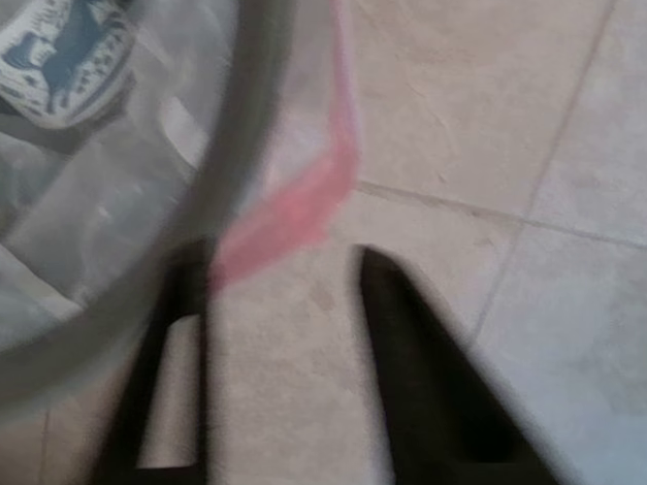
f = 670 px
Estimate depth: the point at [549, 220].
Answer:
The image puts the point at [549, 220] at a depth of 47.0 cm.
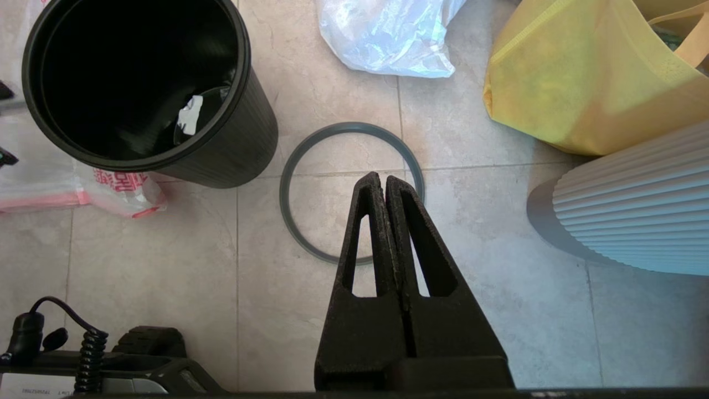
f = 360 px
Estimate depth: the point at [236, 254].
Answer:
The image puts the point at [236, 254] at a depth of 62.5 cm.
